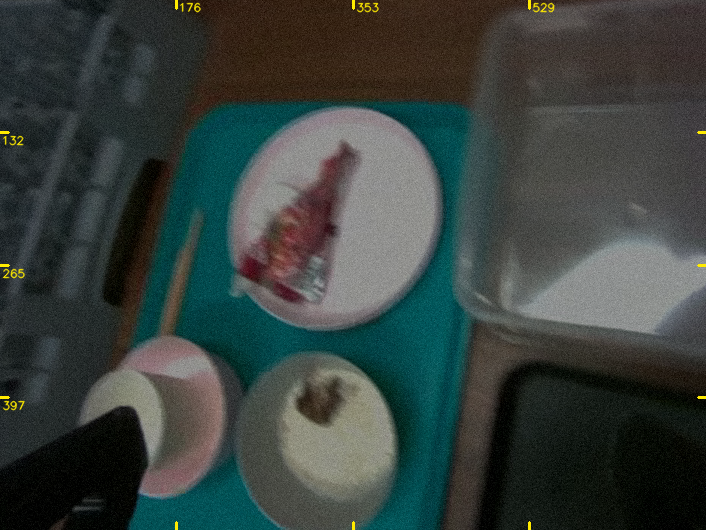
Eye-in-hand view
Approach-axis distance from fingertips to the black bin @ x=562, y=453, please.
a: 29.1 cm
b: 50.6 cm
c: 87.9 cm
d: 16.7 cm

d

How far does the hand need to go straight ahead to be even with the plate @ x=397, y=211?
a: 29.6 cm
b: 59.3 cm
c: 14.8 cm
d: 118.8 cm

a

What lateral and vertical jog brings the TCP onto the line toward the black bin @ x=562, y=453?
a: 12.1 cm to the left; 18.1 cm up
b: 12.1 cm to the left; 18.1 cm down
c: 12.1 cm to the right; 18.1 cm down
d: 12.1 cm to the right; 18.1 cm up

c

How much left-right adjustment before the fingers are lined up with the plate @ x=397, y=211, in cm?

1.5 cm to the right

